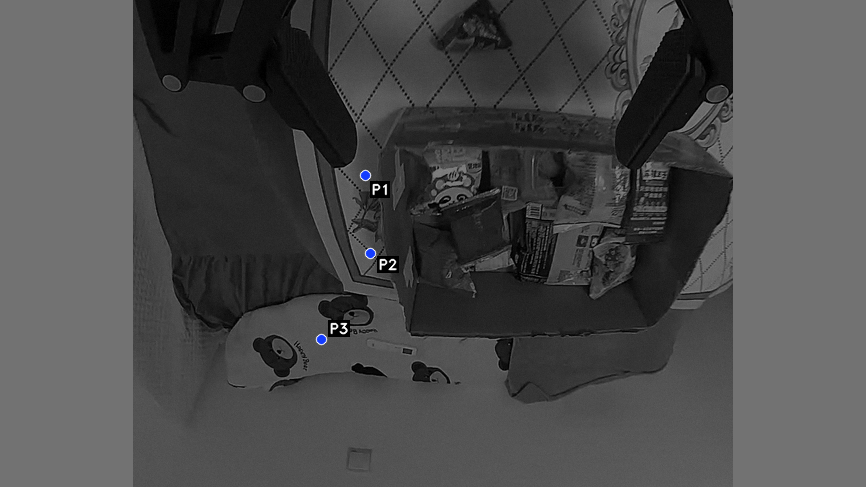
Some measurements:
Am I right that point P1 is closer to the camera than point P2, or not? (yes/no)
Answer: yes
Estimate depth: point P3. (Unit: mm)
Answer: 1018 mm
